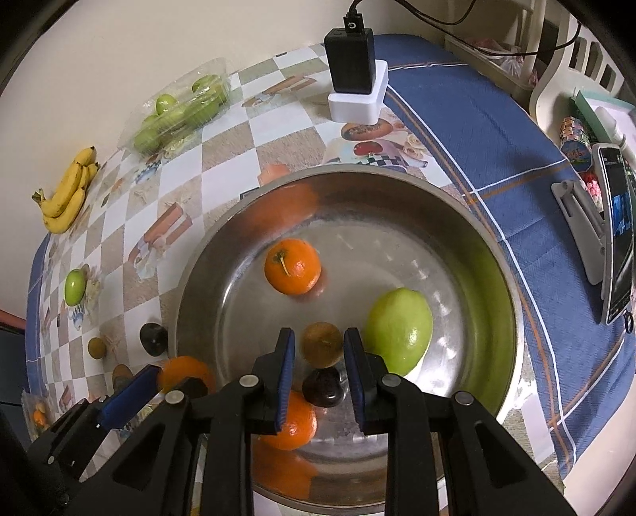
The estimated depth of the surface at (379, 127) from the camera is 21 centimeters.
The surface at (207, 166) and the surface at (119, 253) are 16 centimeters apart.
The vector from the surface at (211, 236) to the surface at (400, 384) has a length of 15 centimeters.
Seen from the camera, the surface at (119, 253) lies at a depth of 23 centimeters.
